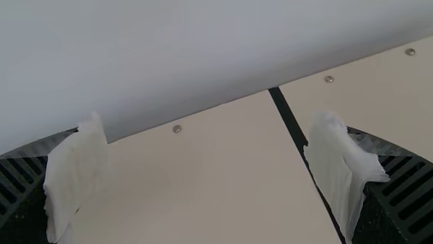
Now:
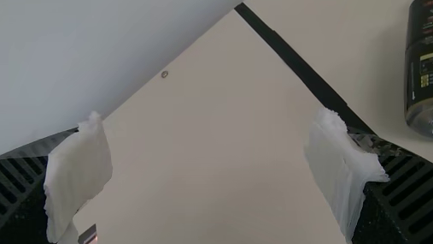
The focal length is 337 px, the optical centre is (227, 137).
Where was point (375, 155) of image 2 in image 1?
on the gripper
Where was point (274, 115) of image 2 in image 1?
[296, 242]
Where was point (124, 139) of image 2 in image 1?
[117, 190]
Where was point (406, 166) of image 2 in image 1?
on the gripper
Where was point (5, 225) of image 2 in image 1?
on the gripper
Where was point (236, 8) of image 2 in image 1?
[271, 90]
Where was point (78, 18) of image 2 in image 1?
[109, 44]
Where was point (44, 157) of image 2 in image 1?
on the gripper
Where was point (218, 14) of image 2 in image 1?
[247, 83]
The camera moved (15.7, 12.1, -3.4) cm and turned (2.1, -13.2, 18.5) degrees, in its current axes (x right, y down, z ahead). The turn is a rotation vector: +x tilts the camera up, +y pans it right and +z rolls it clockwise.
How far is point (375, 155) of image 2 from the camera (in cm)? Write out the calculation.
Same point in image 1: it moves with the camera, so can't triangulate
Estimated depth ≈ 9.2 cm
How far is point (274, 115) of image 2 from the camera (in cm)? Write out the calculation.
Same point in image 1: (296, 242)
Lens distortion: small
With the camera's turn undone = (296, 242) rotated by (-2.1, 13.2, -18.5) degrees = (419, 222)
Parallax in x = 419 − 274 = 145 px
Pixels from centre = 419 − 227 = 192 px
Depth = (focal length × move right − pixels from centre × move ahead) ÷ parallax = (337 × 15.7 − 192 × (-3.4)) ÷ 145 = (5290.9 − (-652.8)) ÷ 145 = 5943.7 ÷ 145 = 41.0 cm
